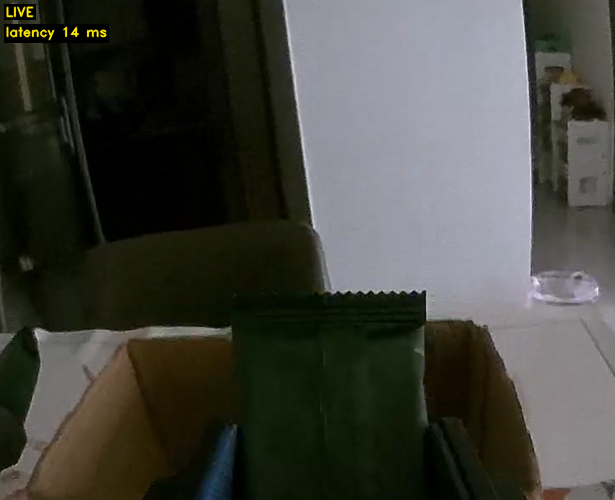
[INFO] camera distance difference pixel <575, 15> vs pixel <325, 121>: 1.9 m
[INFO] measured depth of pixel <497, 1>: 1.1 m
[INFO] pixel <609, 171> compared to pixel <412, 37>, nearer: Pixel <412, 37>
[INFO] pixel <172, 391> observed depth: 0.3 m
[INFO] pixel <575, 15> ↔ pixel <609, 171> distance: 1.2 m
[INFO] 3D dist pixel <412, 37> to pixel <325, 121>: 0.3 m
